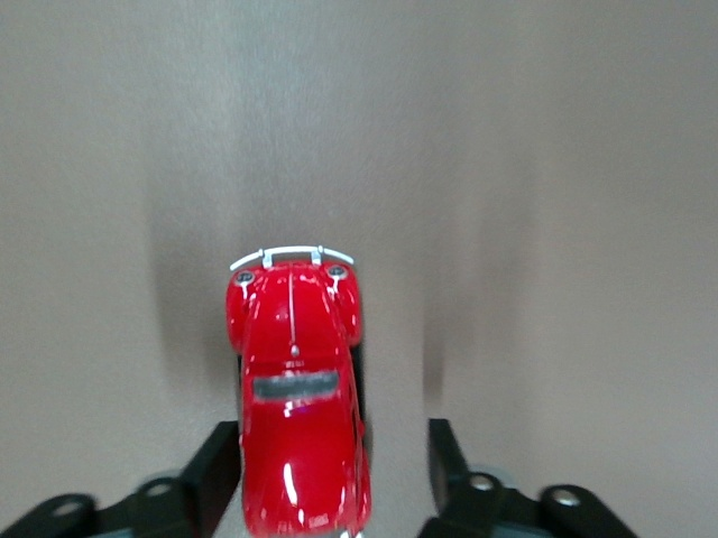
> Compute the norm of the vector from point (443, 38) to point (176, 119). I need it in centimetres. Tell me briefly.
I get 10.2 cm.
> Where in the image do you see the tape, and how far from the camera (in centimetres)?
This photo doesn't show any tape.
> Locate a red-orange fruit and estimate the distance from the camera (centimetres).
I can't spot any red-orange fruit.
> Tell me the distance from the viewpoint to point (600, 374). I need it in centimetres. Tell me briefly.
Roughly 17.7 cm.
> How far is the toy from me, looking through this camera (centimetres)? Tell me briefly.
About 13.2 cm from the camera.
